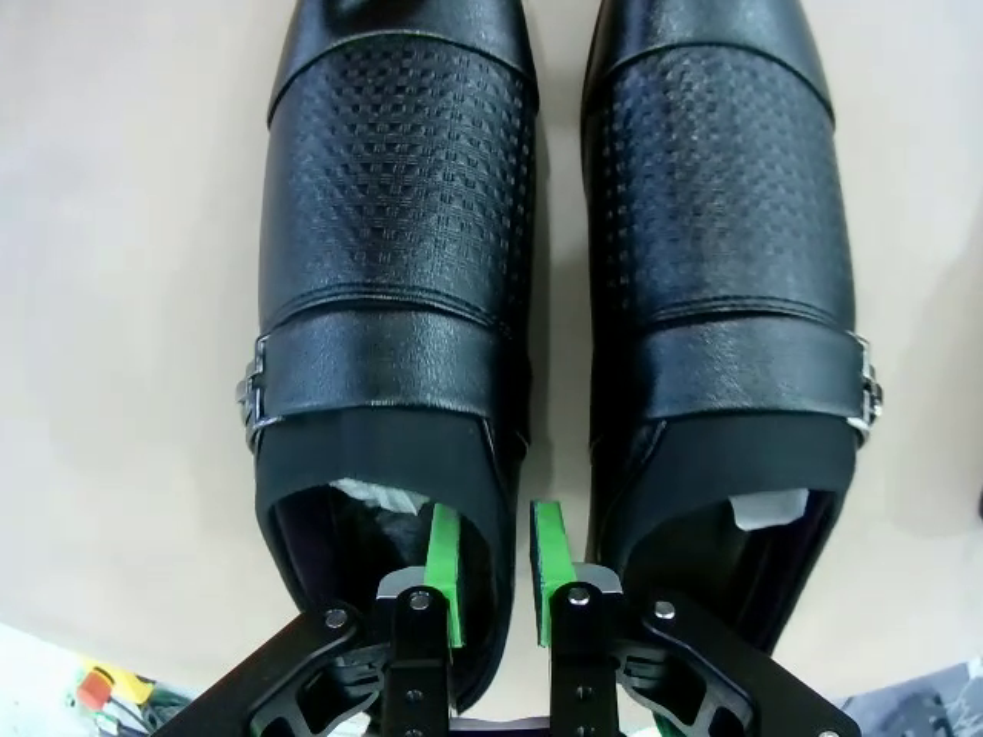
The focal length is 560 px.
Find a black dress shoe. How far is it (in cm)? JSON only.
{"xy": [393, 232], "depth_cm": 12.5}
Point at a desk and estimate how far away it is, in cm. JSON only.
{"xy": [123, 307], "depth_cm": 20.5}
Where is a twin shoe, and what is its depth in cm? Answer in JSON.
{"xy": [724, 232], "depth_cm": 12.3}
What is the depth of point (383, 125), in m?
0.13
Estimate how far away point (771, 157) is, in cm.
12.2
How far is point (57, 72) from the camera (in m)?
0.17
